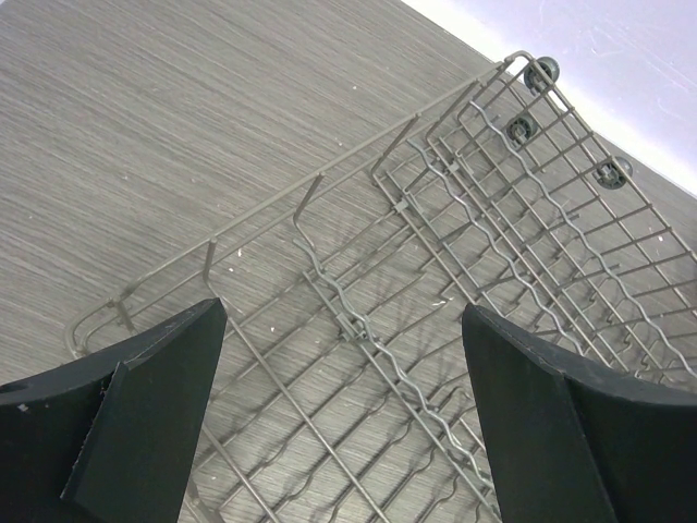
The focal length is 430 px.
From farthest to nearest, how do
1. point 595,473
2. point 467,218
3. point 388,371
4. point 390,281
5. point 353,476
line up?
point 467,218
point 390,281
point 388,371
point 353,476
point 595,473

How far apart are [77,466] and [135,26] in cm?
40.0

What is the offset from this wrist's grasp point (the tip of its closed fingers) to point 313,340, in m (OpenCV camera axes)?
(-0.025, 0.043, 0.182)

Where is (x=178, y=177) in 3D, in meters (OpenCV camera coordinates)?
(-0.134, -0.068, 0.334)

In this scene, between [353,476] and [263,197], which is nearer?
[353,476]

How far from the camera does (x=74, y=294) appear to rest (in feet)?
0.928

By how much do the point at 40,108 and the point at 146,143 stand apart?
0.075 meters

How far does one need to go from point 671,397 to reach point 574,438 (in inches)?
0.68

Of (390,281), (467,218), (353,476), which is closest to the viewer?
(353,476)

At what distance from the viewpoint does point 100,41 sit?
0.345 meters

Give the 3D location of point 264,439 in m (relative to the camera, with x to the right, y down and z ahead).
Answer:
(-0.059, 0.123, 0.297)

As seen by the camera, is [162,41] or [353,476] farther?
[162,41]

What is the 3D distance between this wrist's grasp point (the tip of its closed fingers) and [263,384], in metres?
0.184

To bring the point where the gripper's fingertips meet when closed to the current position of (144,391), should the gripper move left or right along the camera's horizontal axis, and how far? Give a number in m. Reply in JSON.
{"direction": "left", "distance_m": 0.042}

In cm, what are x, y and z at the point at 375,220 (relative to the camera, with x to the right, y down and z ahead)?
(2.4, -3.8, 38.2)

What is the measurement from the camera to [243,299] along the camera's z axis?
322mm

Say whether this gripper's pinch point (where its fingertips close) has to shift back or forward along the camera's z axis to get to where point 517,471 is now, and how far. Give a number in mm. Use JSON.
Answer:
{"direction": "back", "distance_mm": 47}

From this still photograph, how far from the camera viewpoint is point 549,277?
0.444m

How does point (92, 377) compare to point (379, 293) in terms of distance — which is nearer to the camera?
point (92, 377)

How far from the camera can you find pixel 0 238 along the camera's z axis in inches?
10.94

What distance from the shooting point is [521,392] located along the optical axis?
0.101 metres

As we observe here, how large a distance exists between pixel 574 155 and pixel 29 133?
21.78 inches

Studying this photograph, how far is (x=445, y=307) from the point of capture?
38.5 cm

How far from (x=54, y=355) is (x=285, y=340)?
0.150 metres

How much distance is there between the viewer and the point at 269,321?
32.4 cm

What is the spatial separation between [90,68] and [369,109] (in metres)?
0.244

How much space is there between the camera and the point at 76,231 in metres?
0.295
